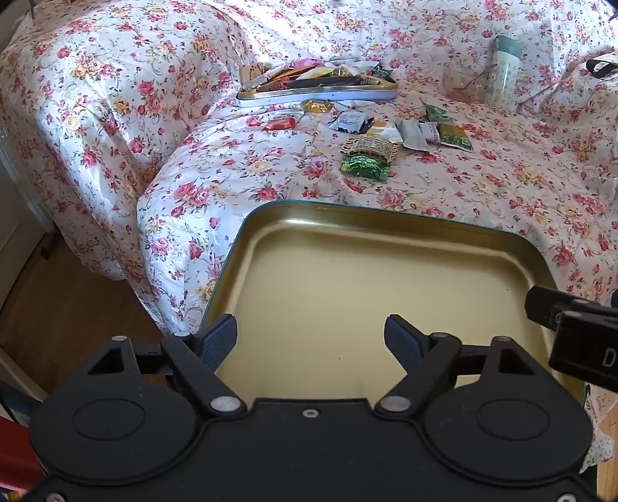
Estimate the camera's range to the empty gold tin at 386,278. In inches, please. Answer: 10.0 in or so.
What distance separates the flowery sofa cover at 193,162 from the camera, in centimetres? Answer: Roughly 36.2 cm.
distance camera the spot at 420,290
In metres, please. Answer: About 0.246 m.
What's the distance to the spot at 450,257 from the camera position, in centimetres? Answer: The spot at 450,257 sits about 26.7 cm away.
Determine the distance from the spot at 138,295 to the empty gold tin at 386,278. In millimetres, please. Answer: Straight line: 451 mm.
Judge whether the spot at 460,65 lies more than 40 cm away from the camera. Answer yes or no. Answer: yes
